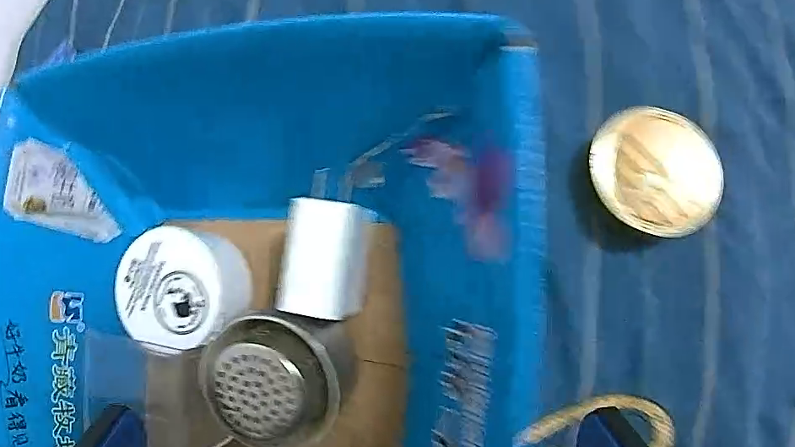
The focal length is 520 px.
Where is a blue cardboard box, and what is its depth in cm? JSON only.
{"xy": [270, 91], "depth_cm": 21.3}
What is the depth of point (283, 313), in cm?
24.0
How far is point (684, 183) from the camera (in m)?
0.218
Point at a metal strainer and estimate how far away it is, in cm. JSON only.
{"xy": [267, 383], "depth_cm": 22.9}
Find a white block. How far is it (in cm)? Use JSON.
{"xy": [327, 270], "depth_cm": 23.1}
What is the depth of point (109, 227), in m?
0.291
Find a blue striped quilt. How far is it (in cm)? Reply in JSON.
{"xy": [743, 41], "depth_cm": 23.1}
